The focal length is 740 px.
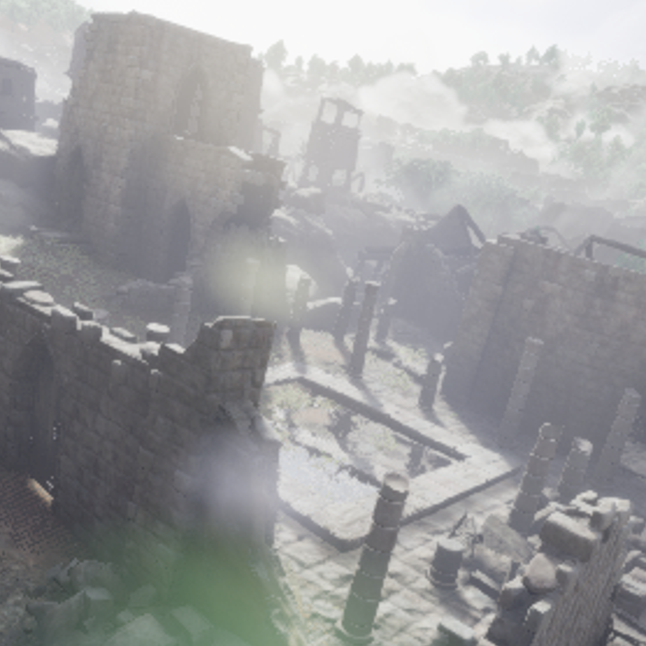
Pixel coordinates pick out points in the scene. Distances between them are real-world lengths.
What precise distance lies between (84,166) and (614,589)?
2877cm

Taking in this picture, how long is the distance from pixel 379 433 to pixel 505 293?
802 centimetres

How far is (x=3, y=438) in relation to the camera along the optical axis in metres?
16.2

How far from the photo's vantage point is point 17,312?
15.2 m

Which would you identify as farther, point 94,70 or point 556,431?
point 94,70

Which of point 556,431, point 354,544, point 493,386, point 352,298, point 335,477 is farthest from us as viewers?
point 352,298

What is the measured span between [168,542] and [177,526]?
1.36 ft

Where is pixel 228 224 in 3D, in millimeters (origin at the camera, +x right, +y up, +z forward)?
(-4045, 4061, 31345)

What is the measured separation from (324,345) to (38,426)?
1925 cm

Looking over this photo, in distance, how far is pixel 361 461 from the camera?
2323cm

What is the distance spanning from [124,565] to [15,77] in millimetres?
38432

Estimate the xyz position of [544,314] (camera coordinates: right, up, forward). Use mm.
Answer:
(8256, 205, 28833)

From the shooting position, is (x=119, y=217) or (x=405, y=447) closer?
(x=405, y=447)

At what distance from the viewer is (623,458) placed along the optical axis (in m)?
28.6

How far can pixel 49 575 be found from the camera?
12994 millimetres

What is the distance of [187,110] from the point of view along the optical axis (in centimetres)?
3828

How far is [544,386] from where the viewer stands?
2893 centimetres

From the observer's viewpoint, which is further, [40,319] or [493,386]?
[493,386]

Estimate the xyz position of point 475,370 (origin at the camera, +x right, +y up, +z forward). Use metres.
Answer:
(6.01, -2.01, 30.34)

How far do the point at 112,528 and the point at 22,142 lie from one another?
28784 mm

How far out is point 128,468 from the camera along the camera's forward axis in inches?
522

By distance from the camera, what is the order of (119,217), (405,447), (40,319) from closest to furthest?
(40,319) → (405,447) → (119,217)

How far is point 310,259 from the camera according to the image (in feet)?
154
